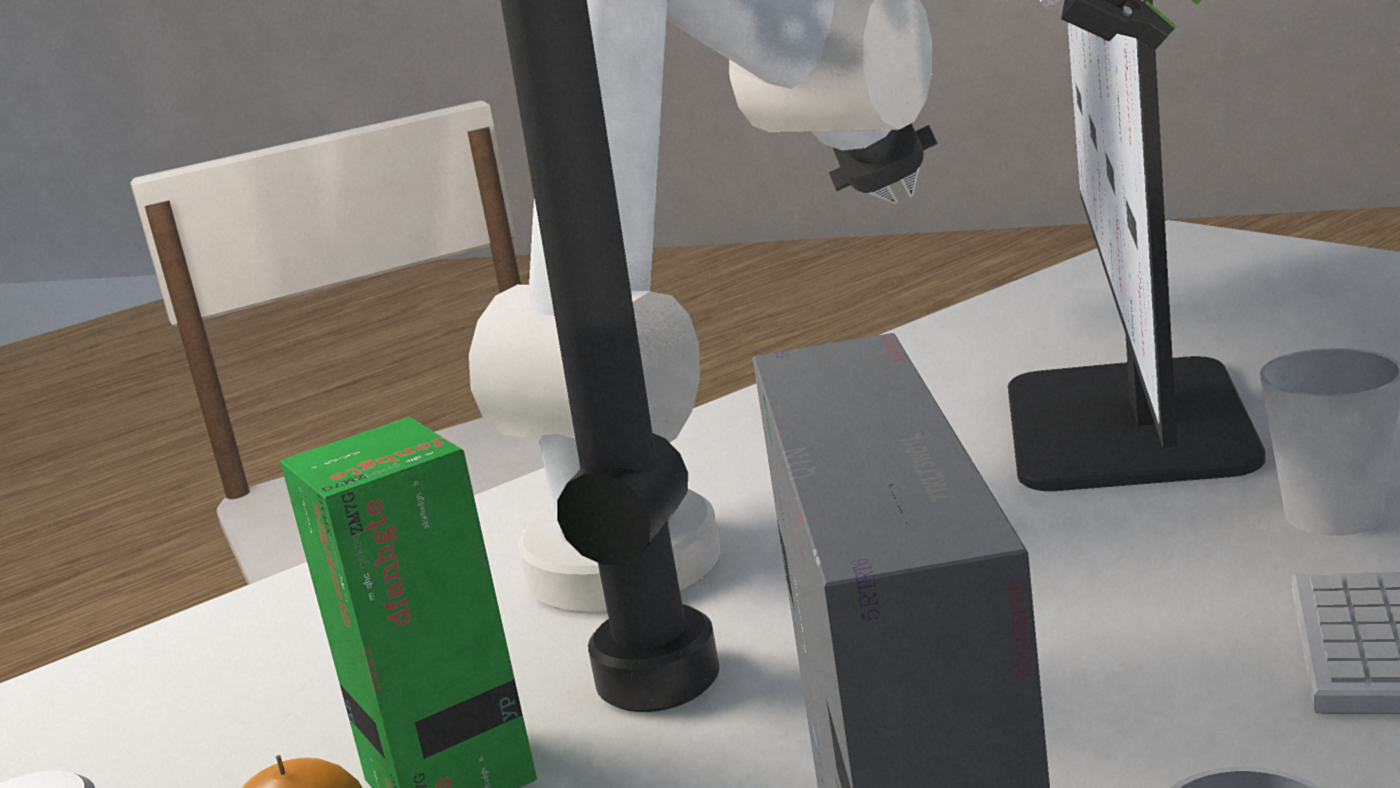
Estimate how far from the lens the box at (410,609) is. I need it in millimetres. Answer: Roughly 806 mm from the viewpoint.
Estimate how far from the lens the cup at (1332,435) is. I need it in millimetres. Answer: Roughly 956 mm from the viewpoint.
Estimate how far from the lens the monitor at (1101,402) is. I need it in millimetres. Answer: Roughly 1220 mm from the viewpoint.
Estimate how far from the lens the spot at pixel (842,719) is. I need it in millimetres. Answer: Roughly 428 mm from the viewpoint.
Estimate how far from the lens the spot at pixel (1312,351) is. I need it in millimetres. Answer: Roughly 1016 mm from the viewpoint.
